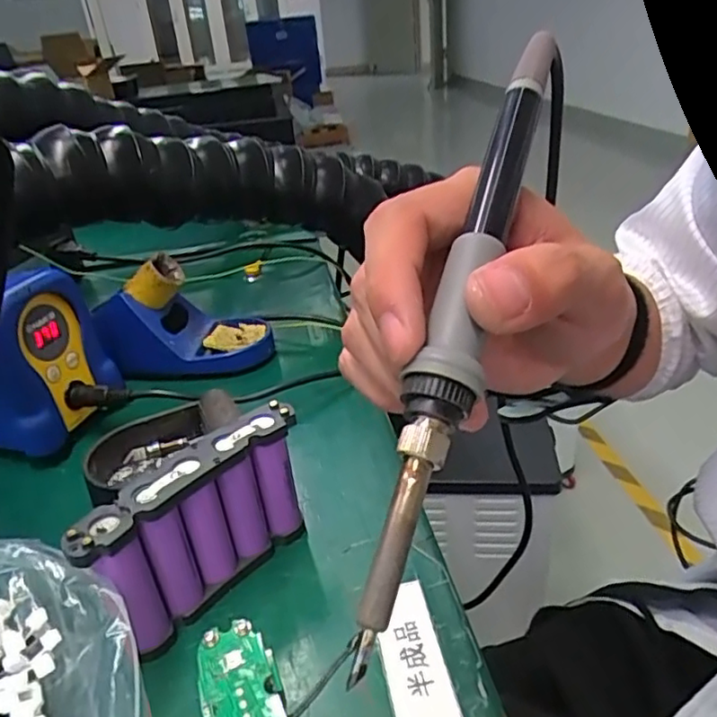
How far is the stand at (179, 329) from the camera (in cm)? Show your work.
Endpoints: (94, 325), (269, 325)
Real size ≈ 14.5 cm
Size in pixels = 269 - 94 = 175 px
Focal length ≈ 620 px
Depth = focal length * real size / size in pixels = 620 * 14.5 / 175 = 51.4 cm
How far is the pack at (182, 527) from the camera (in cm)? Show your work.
Endpoints: (98, 572), (293, 408)
Real size ≈ 12.4 cm
Size in pixels = sqrt((293 - 98)^2 + (572 - 408)^2) = 255 px
Depth = focal length * real size / size in pixels = 620 * 12.4 / 255 = 30.1 cm
